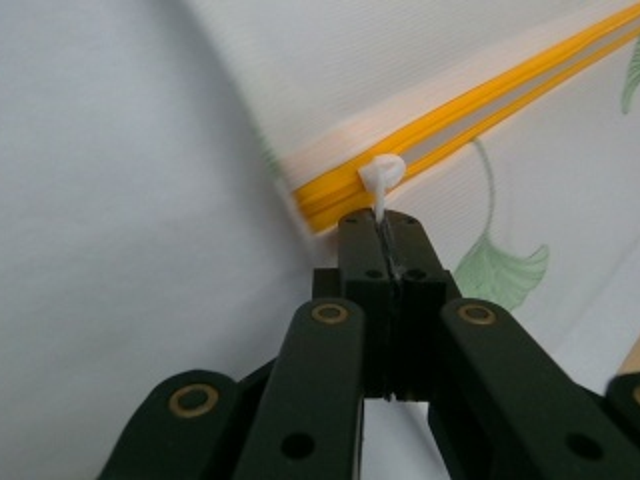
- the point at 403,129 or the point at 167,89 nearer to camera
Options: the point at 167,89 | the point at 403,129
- the point at 167,89
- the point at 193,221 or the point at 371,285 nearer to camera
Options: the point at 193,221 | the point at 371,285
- the point at 371,285
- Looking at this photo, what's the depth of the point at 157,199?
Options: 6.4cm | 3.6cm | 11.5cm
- 11.5cm
